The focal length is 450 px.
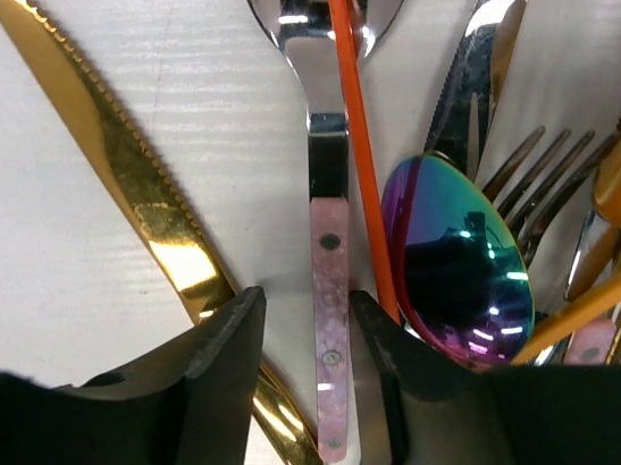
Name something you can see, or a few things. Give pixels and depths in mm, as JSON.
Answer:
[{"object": "pink-handled spoon", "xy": [328, 241], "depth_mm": 132}]

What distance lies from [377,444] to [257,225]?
8.0 cm

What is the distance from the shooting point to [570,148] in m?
0.124

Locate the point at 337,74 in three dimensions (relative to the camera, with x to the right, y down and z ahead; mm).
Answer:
(7, -40, 113)

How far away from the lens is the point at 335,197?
0.412ft

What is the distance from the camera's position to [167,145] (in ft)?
0.427

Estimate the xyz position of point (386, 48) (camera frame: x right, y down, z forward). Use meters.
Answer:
(0.020, -0.048, 0.116)

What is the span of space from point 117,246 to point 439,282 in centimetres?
10.2

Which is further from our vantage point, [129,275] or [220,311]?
[129,275]

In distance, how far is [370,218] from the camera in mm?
124

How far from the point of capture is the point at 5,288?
153 mm

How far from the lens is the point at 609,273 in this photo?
0.399 ft

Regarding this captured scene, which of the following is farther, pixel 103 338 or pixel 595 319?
pixel 103 338

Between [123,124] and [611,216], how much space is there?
0.129 metres

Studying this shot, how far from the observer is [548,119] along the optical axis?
12.2 cm

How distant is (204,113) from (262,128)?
0.054 feet

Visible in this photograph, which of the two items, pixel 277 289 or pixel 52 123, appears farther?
pixel 277 289

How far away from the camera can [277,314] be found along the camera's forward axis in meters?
0.154
